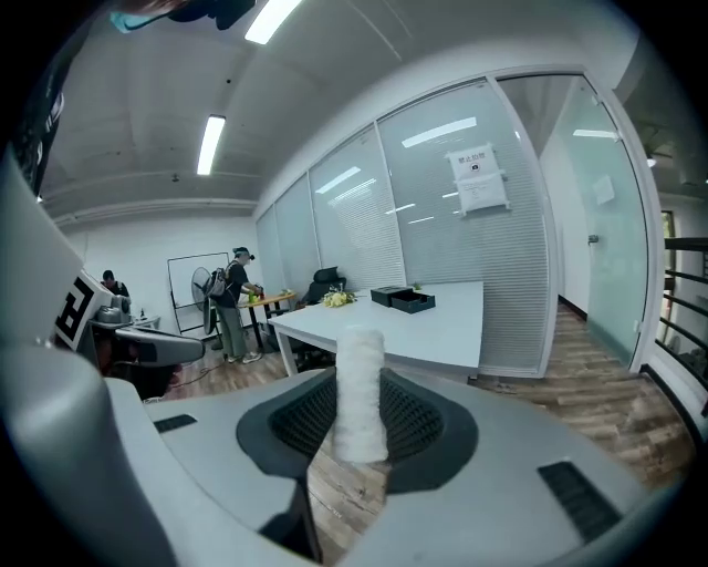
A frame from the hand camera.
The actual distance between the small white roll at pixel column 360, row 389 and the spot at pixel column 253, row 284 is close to 4.15 meters.
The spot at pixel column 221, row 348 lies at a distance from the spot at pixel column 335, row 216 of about 2.95 meters.
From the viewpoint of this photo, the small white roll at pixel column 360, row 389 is 0.10 meters away.
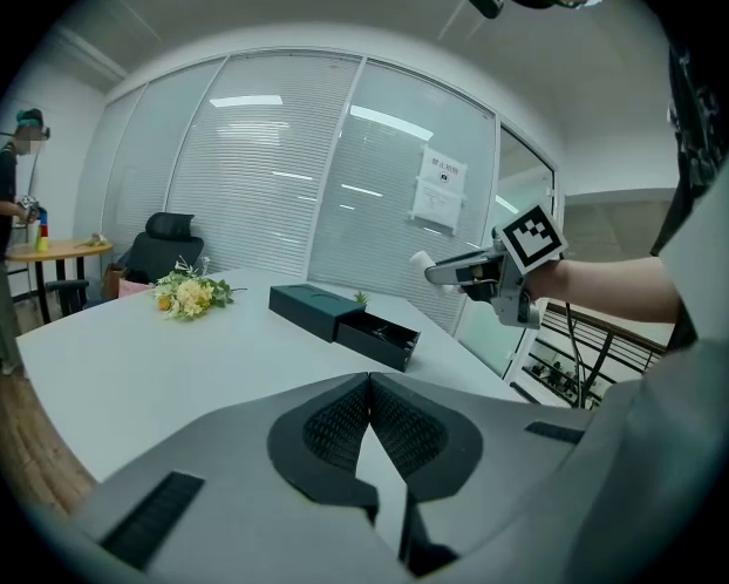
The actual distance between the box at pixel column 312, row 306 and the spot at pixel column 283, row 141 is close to 1.06 meters.
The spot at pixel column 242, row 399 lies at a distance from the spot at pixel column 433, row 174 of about 1.32 meters.
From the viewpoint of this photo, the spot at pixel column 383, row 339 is 0.46 meters away.
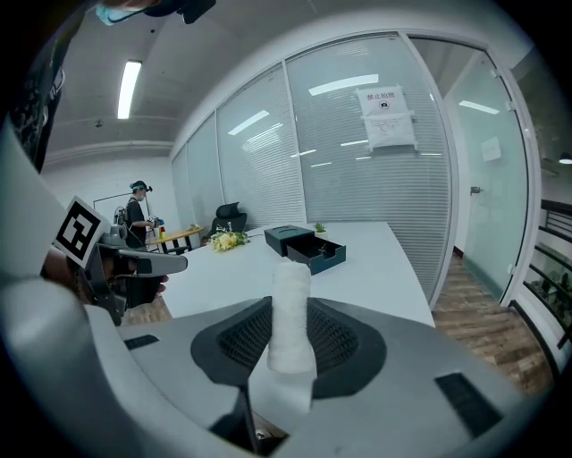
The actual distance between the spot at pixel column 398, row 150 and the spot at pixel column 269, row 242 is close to 1.01 meters.
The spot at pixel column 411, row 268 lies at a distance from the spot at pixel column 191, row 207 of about 3.04 meters.
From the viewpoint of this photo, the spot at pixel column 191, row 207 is 2.30 meters away.
